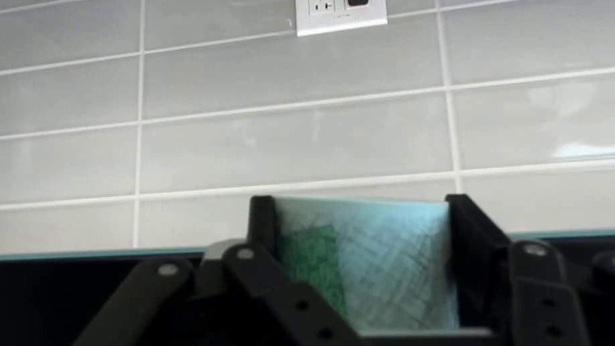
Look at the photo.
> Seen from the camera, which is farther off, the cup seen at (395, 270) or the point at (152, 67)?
the point at (152, 67)
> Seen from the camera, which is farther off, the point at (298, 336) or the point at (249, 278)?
the point at (249, 278)
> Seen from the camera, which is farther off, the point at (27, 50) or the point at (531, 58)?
the point at (27, 50)
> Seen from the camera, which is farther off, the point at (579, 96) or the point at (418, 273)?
the point at (579, 96)
